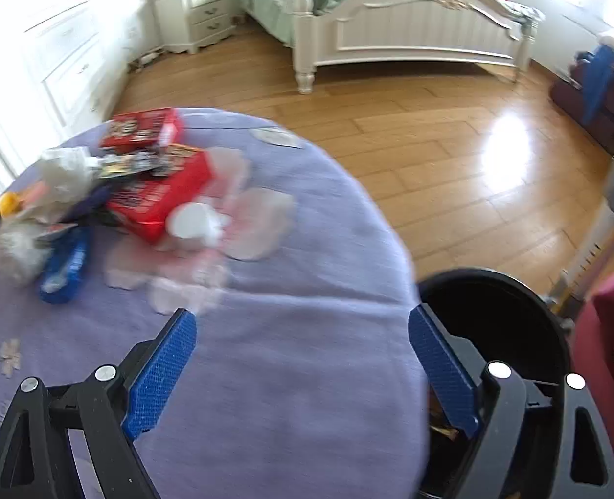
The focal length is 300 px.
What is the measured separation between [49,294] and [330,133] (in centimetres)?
119.8

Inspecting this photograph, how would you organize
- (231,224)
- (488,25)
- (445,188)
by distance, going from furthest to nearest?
(488,25) → (445,188) → (231,224)

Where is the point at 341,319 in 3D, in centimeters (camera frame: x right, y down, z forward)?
(2.1, 4.3, 17.9)

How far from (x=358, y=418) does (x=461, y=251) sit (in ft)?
2.800

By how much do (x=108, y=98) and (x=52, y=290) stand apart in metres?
1.869

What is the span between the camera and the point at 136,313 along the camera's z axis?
18.7 centimetres

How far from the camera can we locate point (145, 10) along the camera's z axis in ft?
5.408

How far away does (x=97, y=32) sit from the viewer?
1.119 m

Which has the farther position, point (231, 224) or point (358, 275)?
point (231, 224)

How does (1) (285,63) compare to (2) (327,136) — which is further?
(1) (285,63)

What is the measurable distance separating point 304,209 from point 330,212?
0.066ft

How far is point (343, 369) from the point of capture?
162 millimetres

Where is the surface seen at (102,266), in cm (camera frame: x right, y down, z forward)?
(-17.0, 1.7, 20.9)

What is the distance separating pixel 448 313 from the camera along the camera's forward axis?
0.346 m

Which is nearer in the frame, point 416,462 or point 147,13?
point 416,462

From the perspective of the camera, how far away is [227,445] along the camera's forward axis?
0.457ft

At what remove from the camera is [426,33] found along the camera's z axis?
130.6 centimetres

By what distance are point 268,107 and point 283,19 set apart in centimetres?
58.3

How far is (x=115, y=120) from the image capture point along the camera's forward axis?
27.2 centimetres

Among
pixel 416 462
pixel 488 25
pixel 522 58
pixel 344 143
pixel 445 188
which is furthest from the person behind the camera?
pixel 522 58

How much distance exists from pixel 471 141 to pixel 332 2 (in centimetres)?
93.6

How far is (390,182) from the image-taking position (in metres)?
1.032

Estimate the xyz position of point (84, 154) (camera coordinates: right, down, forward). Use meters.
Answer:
(-0.188, -0.077, 0.192)
